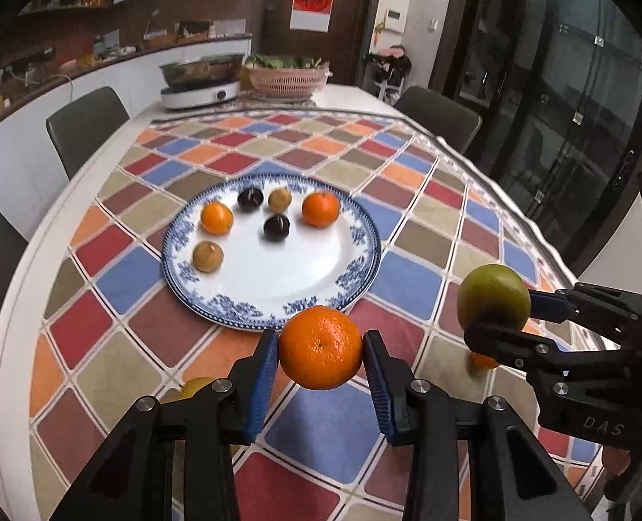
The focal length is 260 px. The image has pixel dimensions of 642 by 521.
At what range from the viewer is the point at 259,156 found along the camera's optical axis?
0.394 meters

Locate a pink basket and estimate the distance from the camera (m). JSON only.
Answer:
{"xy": [287, 79], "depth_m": 0.578}

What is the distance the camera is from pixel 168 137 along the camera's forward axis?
447mm

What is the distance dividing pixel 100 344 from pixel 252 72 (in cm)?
73.3

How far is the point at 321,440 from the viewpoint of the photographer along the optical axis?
145 mm

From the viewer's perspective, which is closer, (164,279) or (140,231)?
(164,279)

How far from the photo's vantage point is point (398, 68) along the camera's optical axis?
1.607 meters

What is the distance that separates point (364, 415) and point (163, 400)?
0.146 metres

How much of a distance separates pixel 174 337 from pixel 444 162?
572mm

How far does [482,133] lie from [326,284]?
1724 millimetres

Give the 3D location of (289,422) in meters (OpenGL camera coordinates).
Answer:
(-0.021, -0.108, -0.152)

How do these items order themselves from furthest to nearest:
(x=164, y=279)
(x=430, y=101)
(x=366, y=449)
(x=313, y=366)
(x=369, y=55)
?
(x=369, y=55) > (x=430, y=101) > (x=164, y=279) > (x=366, y=449) > (x=313, y=366)

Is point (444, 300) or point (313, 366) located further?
point (444, 300)

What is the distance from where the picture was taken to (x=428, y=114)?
2.322 ft

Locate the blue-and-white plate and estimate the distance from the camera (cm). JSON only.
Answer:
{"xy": [281, 287], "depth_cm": 22.4}

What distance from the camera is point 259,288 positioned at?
220 millimetres

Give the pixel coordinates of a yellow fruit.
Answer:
(195, 388)

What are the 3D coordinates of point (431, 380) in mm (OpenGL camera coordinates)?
(89, -95, -182)

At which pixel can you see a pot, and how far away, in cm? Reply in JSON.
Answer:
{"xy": [202, 70], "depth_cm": 50.9}

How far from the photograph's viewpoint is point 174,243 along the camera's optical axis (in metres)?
0.231

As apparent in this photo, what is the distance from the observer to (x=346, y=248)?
10.36 inches
